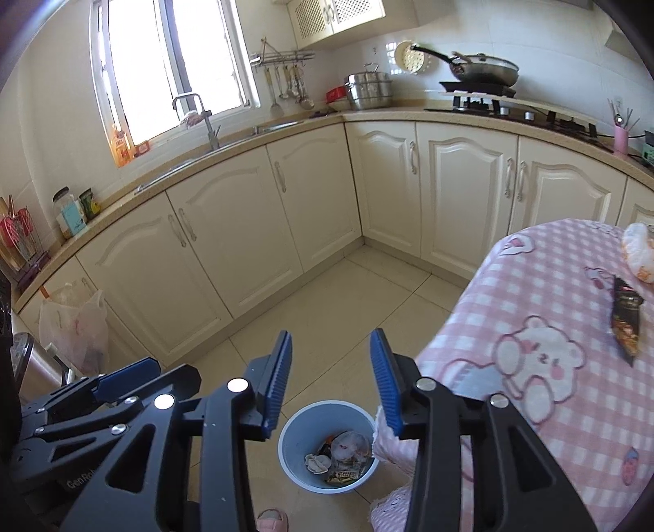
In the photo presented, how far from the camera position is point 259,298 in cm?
118.0

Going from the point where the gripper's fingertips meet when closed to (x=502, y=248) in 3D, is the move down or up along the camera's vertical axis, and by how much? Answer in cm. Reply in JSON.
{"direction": "up", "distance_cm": 6.5}

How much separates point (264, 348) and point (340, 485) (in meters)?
0.68

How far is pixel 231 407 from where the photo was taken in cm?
6.7

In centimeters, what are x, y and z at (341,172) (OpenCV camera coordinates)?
(5.9, -50.9, 119.5)

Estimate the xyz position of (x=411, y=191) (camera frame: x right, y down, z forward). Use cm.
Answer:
(36.2, -36.2, 103.2)

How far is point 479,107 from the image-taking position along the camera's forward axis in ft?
2.45

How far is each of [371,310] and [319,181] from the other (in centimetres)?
64.9

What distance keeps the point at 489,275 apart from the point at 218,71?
73.27 inches

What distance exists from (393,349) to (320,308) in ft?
1.34

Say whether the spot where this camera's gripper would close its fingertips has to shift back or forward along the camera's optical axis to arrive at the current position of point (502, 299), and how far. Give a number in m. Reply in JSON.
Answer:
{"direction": "forward", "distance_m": 0.047}

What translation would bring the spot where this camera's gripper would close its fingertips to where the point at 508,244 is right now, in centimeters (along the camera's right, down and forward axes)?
(20.4, -7.0, 10.6)

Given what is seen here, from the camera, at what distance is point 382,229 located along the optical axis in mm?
1332

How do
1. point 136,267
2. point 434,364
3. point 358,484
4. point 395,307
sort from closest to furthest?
1. point 434,364
2. point 358,484
3. point 136,267
4. point 395,307

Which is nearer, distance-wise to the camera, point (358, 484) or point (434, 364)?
point (434, 364)

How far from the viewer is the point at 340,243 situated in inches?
55.25

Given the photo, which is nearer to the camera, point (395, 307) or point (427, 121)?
point (427, 121)

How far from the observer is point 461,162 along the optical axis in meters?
0.76

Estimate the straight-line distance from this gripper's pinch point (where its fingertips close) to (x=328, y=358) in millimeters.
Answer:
902

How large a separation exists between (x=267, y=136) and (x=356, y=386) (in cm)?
102.2

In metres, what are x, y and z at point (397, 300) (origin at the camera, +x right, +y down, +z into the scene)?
(0.317, 0.125, 1.148)

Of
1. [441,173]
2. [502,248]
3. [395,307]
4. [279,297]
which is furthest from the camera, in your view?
[279,297]

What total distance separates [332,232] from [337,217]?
0.278 feet

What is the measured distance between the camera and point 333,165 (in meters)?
1.15

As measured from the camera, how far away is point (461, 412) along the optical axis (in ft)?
0.22

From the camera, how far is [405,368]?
0.307 feet

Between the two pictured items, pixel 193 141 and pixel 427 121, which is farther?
pixel 193 141
